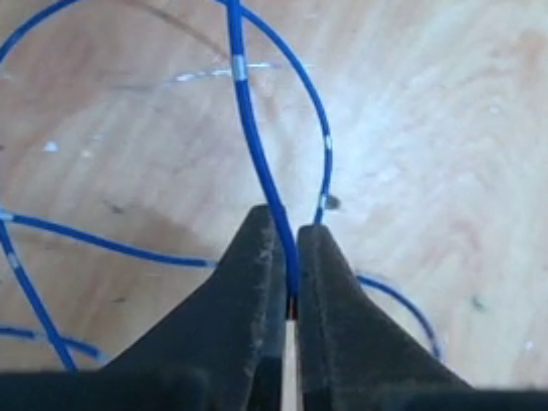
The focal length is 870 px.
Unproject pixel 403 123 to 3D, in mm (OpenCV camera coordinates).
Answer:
(30, -19, 197)

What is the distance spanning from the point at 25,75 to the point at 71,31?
13 mm

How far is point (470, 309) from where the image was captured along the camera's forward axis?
0.672 ft

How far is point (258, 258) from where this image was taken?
0.121 metres

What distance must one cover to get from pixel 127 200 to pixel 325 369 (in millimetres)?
101

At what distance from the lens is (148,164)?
17.9 centimetres

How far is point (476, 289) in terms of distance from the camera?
20.5cm

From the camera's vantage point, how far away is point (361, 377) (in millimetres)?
83

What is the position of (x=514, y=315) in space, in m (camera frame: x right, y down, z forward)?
(0.057, 0.026, 0.209)

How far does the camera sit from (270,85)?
186 mm

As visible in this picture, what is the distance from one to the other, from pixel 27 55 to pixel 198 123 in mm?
37

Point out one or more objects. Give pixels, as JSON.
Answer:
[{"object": "cable", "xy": [238, 15]}]

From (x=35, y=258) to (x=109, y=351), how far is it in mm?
24

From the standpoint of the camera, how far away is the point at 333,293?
0.108 metres

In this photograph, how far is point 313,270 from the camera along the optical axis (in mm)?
117
